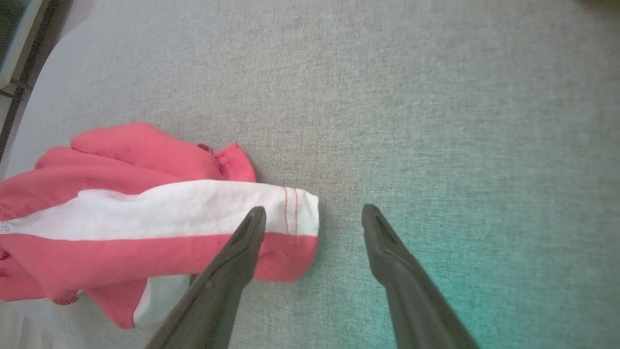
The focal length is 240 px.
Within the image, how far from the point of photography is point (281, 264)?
0.12m

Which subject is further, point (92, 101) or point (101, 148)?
point (92, 101)

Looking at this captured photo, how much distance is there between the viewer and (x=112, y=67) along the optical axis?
0.25 m

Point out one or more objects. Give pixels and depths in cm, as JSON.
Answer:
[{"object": "shorts", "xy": [121, 214], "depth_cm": 11.8}]

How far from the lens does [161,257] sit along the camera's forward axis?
11.2 cm

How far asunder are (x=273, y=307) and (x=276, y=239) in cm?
4.8

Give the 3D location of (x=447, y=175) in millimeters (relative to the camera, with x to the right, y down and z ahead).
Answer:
(63, -8, 108)

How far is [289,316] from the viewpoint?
0.13 metres

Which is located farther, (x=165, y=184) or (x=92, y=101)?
(x=92, y=101)

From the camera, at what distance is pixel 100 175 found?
133 mm

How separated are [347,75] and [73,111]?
0.33 m

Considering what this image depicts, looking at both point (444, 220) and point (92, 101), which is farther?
point (92, 101)

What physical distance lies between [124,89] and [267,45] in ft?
0.55

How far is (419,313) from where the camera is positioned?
61 mm

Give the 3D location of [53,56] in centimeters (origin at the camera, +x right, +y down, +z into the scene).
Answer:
(-44.3, -23.7, 38.4)

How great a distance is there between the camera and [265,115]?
151 mm

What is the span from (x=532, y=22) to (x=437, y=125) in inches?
2.52

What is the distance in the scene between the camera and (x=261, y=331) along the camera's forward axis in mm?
139
